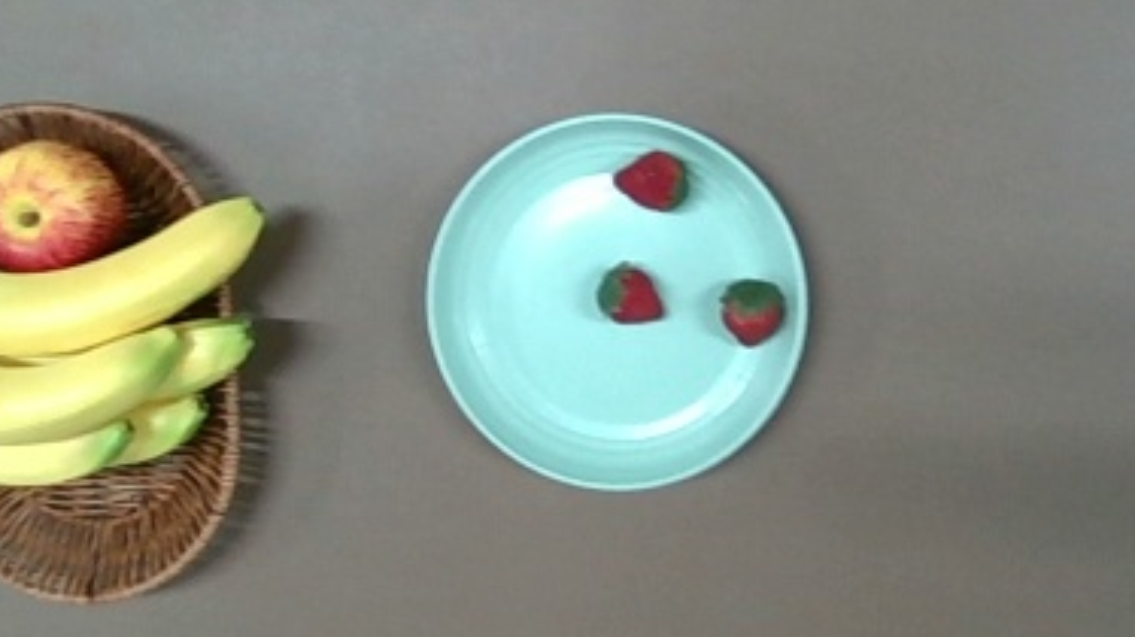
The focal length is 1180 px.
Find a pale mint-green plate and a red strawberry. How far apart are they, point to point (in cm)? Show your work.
Pale mint-green plate: pixel (596, 401), depth ≈ 64.3 cm
Red strawberry: pixel (650, 180), depth ≈ 60.3 cm
Difference in the image plane ≈ 12.0 cm
Depth difference = 64.3 - 60.3 = 4.0 cm
Total distance = √(difference in the image plane² + depth difference²) = √(12.0² + 4.0²) = 12.6 cm
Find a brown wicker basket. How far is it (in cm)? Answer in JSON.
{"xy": [95, 538], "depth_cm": 67.9}
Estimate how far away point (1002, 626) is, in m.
0.638
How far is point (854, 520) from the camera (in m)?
0.641
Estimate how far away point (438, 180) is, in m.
0.646
